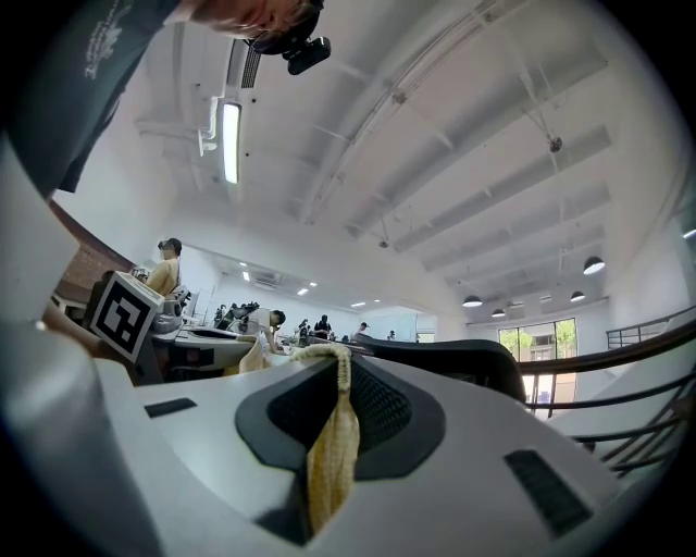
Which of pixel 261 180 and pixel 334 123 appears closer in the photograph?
pixel 334 123

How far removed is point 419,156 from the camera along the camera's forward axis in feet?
6.99

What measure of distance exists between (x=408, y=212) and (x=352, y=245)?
162.8 cm

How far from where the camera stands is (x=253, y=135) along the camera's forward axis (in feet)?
6.06

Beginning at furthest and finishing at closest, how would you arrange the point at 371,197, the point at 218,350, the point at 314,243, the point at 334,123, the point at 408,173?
the point at 314,243 > the point at 371,197 > the point at 408,173 > the point at 334,123 > the point at 218,350

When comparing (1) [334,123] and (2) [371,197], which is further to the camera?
(2) [371,197]

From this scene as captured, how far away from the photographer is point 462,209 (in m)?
2.96

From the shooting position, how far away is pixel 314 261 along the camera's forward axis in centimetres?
385.9

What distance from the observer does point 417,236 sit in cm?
405.9

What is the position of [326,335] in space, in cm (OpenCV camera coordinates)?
(-59.7, 171.5, 451.5)

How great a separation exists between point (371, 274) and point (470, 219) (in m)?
2.82

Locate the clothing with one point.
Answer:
(333, 445)

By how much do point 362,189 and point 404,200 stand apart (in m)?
0.82

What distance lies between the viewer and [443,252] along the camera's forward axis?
4577 mm

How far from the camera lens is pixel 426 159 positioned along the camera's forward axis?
215.5 centimetres

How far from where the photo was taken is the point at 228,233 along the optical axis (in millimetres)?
3074

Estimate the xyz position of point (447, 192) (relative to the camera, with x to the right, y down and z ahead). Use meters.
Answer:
(1.913, -1.605, 2.669)

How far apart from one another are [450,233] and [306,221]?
3575 mm
